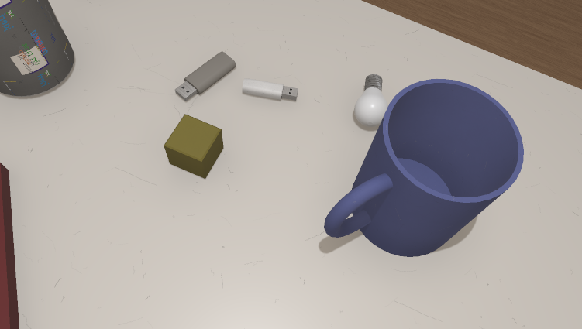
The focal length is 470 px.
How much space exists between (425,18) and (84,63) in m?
1.148

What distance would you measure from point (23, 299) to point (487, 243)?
1.025 feet

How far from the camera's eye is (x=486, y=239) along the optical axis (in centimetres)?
33.5

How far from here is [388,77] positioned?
398 mm

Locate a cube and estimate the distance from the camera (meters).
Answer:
[194,145], 0.321 meters

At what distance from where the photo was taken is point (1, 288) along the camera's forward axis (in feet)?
0.937

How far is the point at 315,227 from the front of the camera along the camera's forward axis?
0.330m

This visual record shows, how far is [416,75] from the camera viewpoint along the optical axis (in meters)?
0.401

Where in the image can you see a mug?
[442,156]

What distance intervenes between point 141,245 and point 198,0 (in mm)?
228

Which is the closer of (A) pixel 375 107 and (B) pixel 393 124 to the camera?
(B) pixel 393 124

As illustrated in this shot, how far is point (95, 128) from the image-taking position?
355mm

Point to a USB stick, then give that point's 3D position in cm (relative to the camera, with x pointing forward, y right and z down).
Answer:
[205,76], at (37.4, -6.7, -7.0)

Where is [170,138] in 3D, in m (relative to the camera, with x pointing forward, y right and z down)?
(0.323, -0.082, -0.018)

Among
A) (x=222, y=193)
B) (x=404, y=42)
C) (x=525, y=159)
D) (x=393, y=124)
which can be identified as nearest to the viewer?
(x=393, y=124)

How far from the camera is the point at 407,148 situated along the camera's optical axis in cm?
34.3

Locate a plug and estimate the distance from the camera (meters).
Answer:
(269, 90), 0.371 meters

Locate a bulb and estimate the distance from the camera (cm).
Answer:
[371,102], 35.2 cm

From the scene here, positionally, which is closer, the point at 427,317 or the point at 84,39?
the point at 427,317

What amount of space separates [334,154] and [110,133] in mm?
169

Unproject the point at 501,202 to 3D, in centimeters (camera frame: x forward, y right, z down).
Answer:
(35.0, 16.0, 2.9)

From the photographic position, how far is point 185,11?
16.35 inches

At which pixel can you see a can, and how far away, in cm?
(19,40), 31.6 cm
